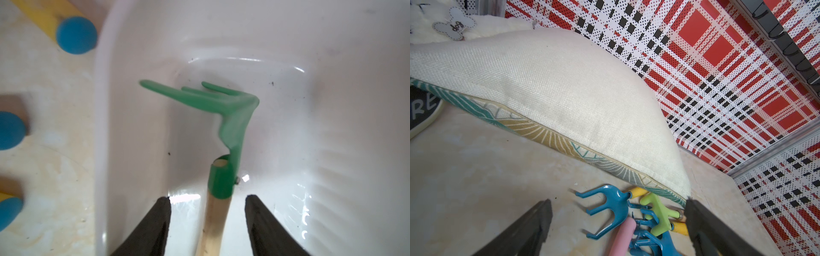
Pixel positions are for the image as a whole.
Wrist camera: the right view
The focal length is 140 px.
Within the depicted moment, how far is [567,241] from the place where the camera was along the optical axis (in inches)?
8.21

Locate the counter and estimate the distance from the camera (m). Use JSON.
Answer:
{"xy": [476, 166], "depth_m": 0.209}

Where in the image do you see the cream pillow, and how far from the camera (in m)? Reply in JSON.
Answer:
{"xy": [554, 93], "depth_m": 0.187}

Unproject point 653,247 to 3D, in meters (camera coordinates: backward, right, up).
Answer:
(-0.264, 0.068, -0.208)

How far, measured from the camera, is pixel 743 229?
19.26 inches

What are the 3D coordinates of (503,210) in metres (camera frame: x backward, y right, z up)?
(-0.194, -0.153, -0.106)

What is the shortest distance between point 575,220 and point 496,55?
0.788ft

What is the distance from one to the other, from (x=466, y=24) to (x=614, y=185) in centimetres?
39.7

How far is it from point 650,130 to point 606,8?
15.28 inches

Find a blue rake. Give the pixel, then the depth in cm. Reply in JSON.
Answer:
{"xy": [609, 204], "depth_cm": 27.2}

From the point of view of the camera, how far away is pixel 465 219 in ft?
0.559

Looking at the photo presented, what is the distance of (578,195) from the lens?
0.256 m

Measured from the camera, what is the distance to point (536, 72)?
18.1cm

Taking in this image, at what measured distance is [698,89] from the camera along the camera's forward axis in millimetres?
570

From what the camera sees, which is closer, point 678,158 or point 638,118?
point 638,118

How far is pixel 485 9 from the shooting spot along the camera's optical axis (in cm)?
38.7

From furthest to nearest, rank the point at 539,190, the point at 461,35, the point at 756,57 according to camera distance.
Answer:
the point at 756,57 > the point at 461,35 > the point at 539,190

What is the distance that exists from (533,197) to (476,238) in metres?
0.068

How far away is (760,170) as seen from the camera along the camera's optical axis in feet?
2.373

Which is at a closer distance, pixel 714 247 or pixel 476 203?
pixel 714 247
